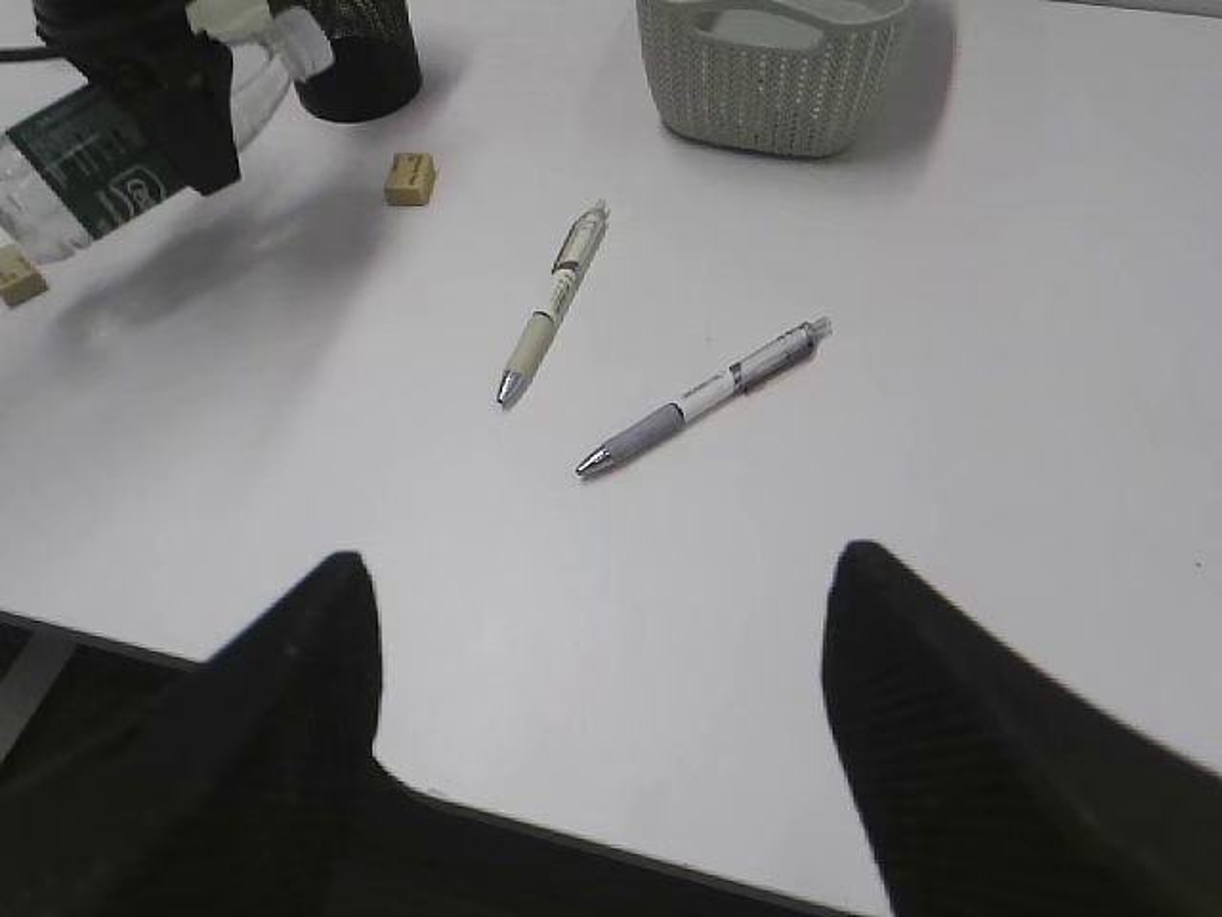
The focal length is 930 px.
Given the eraser located at (413, 172) and the pen located at (795, 344), return the one farther from the camera. Tell me briefly.

Looks like the eraser.

